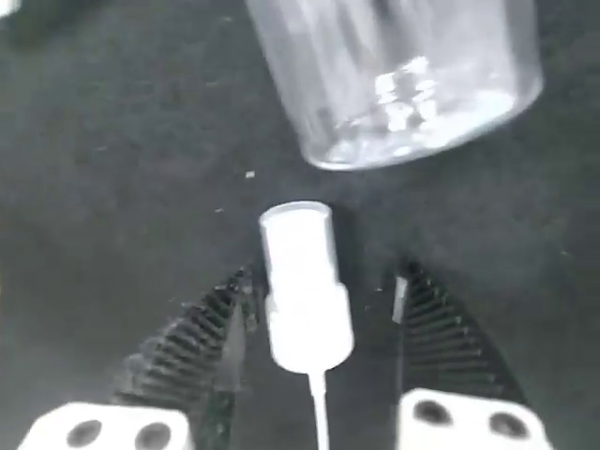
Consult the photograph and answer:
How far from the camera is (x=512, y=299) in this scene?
0.121m

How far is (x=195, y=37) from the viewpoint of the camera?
0.325 feet

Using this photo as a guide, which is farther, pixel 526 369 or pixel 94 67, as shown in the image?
pixel 526 369

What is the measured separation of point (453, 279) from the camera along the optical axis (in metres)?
0.120

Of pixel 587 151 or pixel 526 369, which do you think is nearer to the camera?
pixel 587 151

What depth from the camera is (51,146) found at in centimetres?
11.6

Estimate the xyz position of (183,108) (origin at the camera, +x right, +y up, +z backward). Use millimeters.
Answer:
(-28, 28, -107)

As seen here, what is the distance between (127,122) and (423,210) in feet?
0.264

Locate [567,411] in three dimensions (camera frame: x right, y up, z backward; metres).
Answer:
(0.089, -0.062, -0.138)

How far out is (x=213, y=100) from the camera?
0.345ft

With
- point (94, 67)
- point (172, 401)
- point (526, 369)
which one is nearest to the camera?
point (172, 401)

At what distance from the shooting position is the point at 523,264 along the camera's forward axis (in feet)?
0.381

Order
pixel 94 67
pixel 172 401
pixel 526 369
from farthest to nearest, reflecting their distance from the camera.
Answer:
pixel 526 369
pixel 94 67
pixel 172 401

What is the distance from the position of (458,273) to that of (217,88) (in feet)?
0.267

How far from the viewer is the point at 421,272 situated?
0.375ft

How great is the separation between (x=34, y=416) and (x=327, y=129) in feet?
0.536

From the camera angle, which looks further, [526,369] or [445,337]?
[526,369]

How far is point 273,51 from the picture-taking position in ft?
0.322

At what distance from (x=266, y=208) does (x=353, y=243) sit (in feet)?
0.086

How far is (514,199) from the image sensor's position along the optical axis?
0.355ft

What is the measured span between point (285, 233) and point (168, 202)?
37mm

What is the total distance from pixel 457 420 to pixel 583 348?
7.8 cm

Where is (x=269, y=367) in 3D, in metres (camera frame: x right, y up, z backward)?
(-0.008, -0.049, -0.142)
